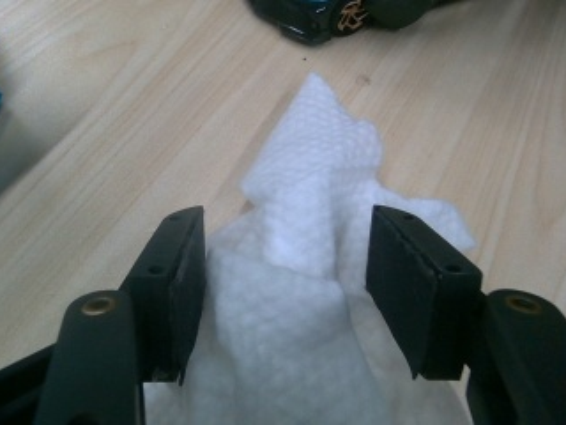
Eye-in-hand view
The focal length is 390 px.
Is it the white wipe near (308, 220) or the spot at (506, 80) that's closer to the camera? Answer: Pretty sure it's the white wipe near (308, 220).
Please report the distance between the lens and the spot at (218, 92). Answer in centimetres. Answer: I'd estimate 15 centimetres.
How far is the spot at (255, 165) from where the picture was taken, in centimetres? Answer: Looks like 10 centimetres.
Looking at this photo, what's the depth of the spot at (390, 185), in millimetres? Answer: 137 millimetres or so.
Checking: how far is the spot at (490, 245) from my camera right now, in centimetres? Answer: It's about 13 centimetres away.
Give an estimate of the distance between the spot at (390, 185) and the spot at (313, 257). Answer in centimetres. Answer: Straight line: 6 centimetres.
